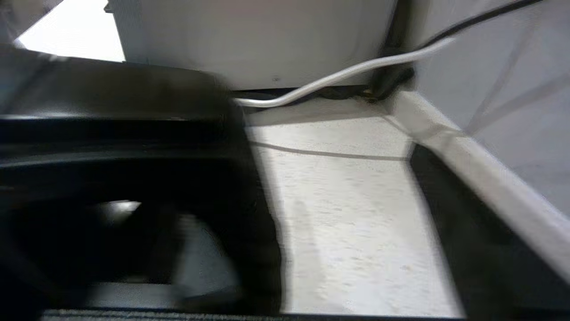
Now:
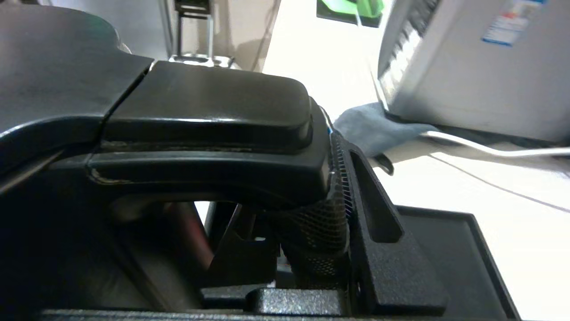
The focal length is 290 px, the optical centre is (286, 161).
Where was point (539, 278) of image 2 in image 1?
[333, 264]
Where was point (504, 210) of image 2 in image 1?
[296, 178]
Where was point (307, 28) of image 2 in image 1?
[76, 13]
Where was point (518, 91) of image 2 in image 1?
[280, 19]
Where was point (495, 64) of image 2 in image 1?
out of view
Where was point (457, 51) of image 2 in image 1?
out of view
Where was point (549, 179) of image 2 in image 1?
[362, 127]
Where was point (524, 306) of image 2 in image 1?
out of view
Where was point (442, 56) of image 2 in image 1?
out of view
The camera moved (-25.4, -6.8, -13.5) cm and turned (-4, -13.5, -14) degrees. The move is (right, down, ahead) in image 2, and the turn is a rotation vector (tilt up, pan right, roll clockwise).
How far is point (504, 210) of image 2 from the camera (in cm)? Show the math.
Match in image 1: (296, 178)
Lens distortion: small
Corrected for the turn = (296, 178) rotated by (4, 13.5, 14) degrees = (363, 169)
Shift in x = 363 - 504 = -141 px
Pixels from centre = 363 - 286 = 77 px
Depth = (focal length * move right - pixels from centre * move ahead) / shift = (290 * (-25.4) - 77 * (-13.5)) / (-141) = (-7366 - (-1039.5)) / (-141) = -6326.5 / (-141) = 44.9 cm
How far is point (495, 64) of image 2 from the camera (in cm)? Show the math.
Match in image 1: out of view, so can't triangulate
Depth: about 42.1 cm
